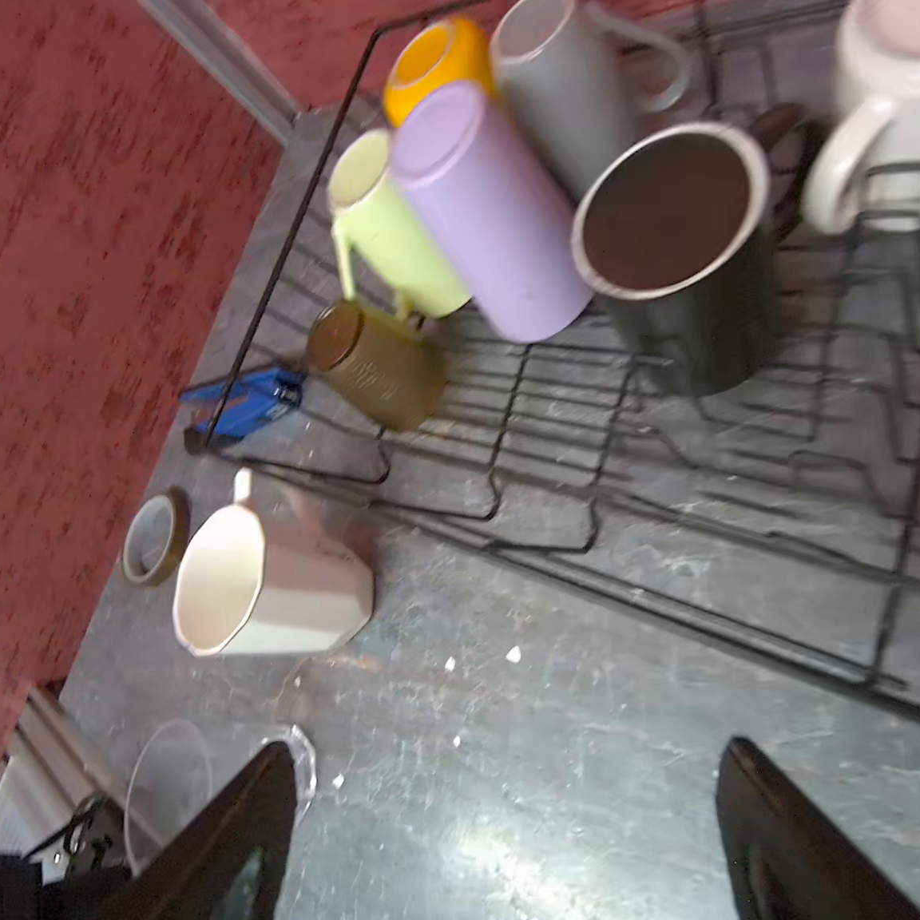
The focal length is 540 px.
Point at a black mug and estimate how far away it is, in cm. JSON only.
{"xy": [675, 231], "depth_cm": 22.4}
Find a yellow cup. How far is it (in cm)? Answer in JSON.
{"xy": [446, 54], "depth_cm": 34.4}
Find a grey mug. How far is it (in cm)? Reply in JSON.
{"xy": [573, 108], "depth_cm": 31.3}
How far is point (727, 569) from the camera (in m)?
0.291
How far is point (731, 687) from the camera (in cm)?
27.5
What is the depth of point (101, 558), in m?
0.652
